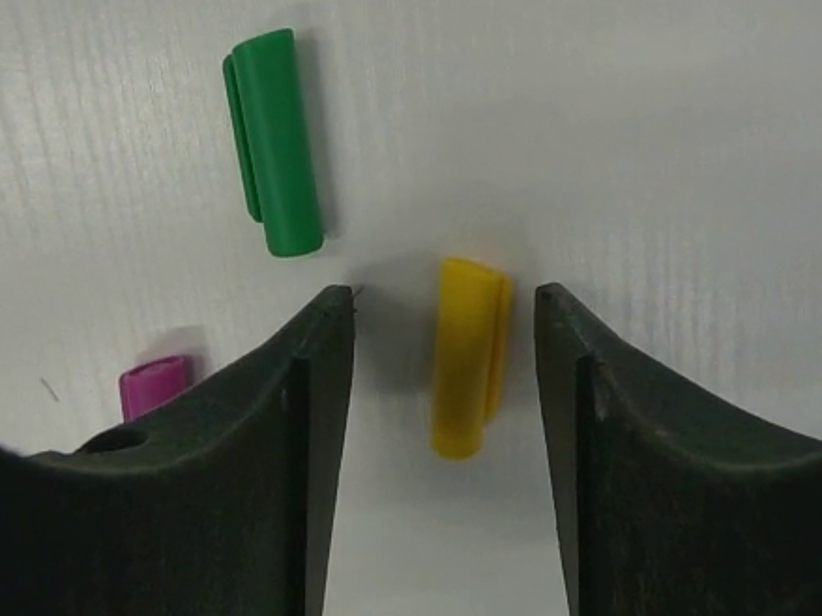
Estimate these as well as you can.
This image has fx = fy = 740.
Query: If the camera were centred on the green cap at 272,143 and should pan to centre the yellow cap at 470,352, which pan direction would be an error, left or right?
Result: left
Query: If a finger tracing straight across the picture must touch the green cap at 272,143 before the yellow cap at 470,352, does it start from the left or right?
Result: left
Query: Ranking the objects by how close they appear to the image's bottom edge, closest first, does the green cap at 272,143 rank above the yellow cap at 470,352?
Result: no
